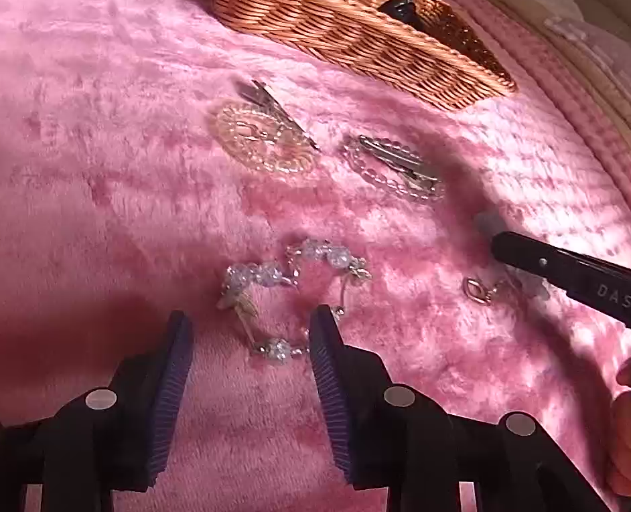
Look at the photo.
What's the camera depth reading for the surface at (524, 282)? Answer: 9.8 in
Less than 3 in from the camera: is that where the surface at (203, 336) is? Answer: No
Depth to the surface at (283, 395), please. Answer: 5.3 in
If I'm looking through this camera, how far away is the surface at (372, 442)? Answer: 3.0 in
